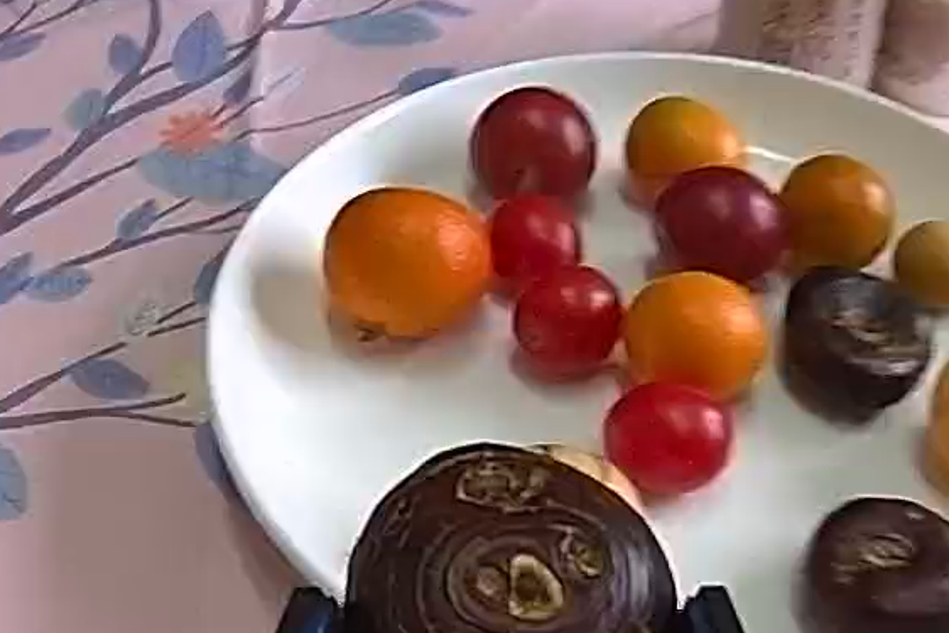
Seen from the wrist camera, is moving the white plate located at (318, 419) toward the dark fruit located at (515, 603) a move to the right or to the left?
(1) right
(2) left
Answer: (1)
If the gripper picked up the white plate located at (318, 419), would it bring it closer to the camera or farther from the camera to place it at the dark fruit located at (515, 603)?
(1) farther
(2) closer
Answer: (2)
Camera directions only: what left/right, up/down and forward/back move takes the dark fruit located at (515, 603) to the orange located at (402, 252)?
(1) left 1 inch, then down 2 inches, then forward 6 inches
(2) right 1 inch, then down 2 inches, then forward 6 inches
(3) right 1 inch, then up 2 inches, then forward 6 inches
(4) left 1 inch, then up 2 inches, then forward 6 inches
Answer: (4)
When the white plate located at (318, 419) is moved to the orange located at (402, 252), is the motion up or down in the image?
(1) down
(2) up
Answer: (2)
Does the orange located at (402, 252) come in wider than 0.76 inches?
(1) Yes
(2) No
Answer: (1)
